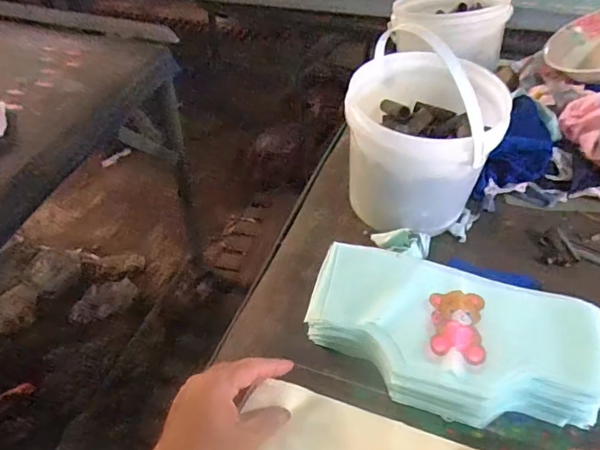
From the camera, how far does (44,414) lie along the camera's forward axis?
155.7 cm

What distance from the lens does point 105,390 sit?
1.699 m

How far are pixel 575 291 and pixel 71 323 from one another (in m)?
1.962

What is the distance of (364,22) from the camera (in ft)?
6.426

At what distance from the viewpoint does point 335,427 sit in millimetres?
467

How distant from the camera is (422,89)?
71.6cm

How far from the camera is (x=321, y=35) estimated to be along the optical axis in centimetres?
196.9

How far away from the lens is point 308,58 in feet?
6.571

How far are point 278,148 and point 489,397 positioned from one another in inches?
71.88

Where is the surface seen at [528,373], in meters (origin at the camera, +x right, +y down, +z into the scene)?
(0.220, 0.143, 0.458)

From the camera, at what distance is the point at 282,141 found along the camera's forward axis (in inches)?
85.30

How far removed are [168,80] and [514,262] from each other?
1244 millimetres

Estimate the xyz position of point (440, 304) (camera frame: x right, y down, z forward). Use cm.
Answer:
(15.2, 8.6, 51.4)

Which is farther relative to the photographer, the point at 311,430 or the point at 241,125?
the point at 241,125

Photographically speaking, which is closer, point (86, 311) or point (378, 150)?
point (378, 150)

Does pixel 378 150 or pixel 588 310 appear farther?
pixel 378 150

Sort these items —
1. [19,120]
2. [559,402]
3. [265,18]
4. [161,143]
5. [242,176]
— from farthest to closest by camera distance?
[242,176] > [265,18] > [161,143] > [19,120] > [559,402]

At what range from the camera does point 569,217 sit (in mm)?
705

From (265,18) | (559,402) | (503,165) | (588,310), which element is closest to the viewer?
(559,402)

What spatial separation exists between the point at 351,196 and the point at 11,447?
4.694 ft

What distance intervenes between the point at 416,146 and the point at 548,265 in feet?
0.807

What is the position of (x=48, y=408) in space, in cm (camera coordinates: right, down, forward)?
(-84.4, 61.6, 159.0)

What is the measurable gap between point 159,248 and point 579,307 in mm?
1921
